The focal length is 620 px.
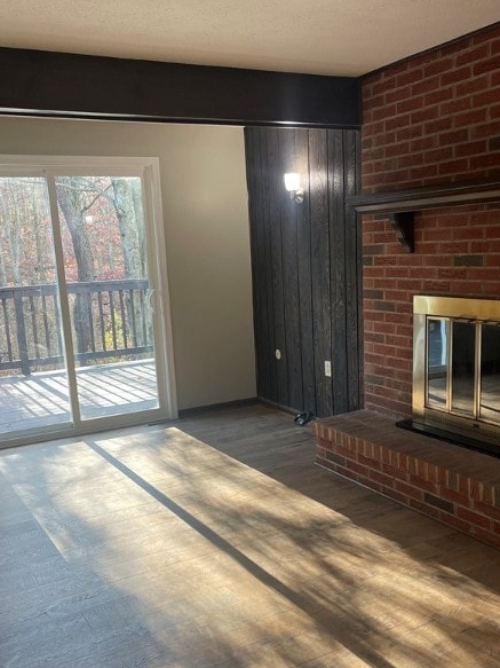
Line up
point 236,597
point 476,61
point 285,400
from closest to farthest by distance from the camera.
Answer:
point 236,597, point 476,61, point 285,400

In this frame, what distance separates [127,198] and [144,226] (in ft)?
0.78

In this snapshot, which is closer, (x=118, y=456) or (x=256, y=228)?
(x=118, y=456)

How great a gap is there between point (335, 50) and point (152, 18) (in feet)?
3.31

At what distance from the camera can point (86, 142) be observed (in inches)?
182

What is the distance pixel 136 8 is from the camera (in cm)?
239

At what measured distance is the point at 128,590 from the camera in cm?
253

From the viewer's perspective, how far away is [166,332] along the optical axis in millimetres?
5042

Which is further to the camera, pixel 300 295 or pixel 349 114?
pixel 300 295

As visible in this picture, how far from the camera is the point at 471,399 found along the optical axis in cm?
315

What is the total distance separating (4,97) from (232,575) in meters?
2.28

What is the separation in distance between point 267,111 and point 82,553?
7.88 ft

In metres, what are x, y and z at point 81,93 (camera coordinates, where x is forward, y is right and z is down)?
(2.93, -0.77, -1.09)

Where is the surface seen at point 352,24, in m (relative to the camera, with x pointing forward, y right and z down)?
(2.72, 0.44, -1.30)

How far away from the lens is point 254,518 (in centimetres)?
315

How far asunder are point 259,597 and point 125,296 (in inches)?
117

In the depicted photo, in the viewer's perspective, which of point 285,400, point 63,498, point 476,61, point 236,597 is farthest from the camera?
point 285,400

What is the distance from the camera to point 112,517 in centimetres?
325

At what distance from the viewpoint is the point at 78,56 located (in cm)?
291

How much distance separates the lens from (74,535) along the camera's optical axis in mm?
3062

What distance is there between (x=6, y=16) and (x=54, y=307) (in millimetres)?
2536

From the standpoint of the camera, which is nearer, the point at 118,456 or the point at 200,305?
the point at 118,456

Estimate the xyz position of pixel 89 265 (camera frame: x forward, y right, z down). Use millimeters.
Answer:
(4737, -1200, -510)
